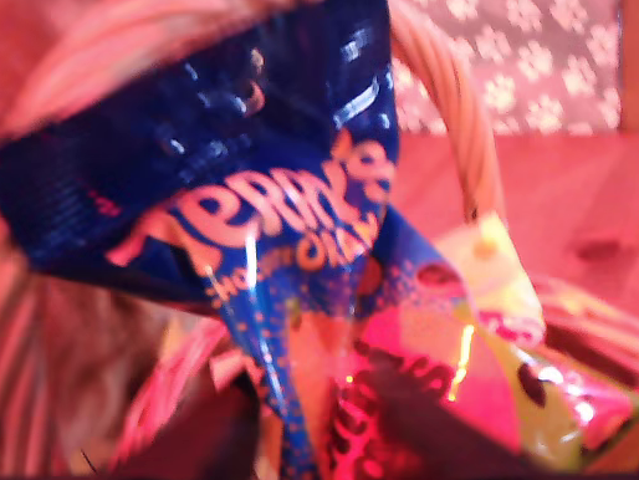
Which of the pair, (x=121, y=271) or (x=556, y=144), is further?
(x=556, y=144)

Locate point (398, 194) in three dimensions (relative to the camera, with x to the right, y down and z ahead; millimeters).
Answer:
(75, -43, 542)

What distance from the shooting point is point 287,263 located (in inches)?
3.97

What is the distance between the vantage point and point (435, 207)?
0.500 meters

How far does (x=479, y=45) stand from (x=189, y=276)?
0.500 m

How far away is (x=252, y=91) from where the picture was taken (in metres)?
0.101

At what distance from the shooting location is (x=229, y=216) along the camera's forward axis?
0.100 m

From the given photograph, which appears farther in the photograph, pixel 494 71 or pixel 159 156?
pixel 494 71

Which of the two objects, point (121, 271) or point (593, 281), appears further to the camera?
point (593, 281)

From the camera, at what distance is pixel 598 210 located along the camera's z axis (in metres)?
0.422

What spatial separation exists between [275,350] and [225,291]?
1.3 centimetres

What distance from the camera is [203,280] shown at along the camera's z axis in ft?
0.324

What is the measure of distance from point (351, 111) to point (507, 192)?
1.325 feet

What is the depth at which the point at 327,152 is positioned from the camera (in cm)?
10.8

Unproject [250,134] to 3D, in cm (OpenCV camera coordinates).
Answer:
(-1.3, -1.9, 10.3)

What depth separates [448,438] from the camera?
8.8 cm

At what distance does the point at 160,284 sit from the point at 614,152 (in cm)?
46.8
